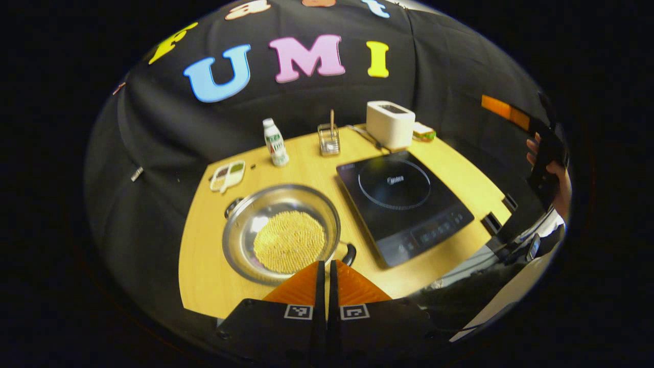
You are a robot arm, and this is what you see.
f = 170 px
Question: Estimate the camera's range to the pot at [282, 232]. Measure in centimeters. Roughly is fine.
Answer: 37 cm.

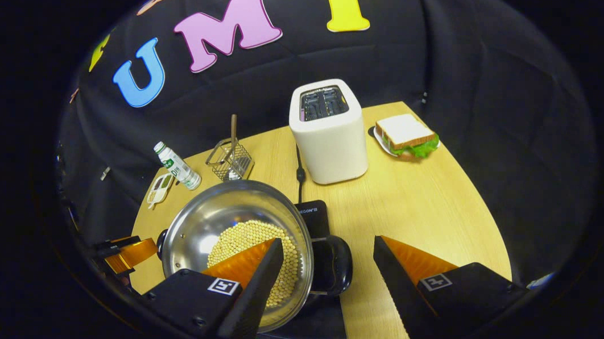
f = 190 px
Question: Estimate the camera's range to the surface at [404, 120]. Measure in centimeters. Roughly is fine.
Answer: 38 cm.

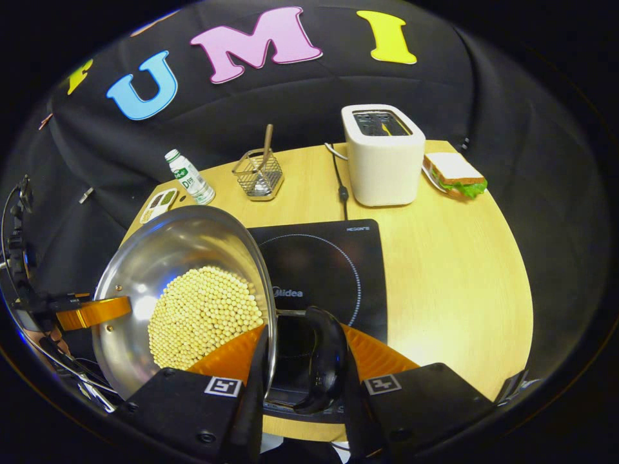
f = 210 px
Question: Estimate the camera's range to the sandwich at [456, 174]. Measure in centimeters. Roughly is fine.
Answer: 33 cm.

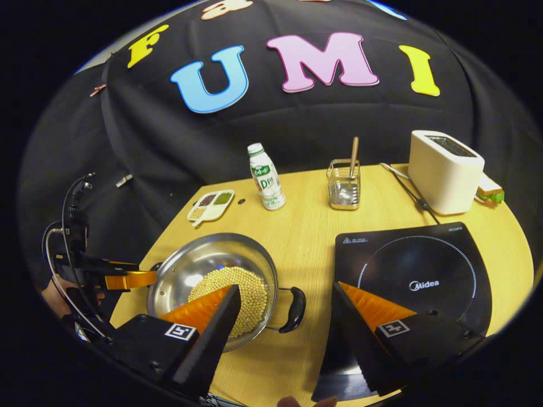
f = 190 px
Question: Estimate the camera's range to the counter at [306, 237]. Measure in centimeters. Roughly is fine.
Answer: 40 cm.

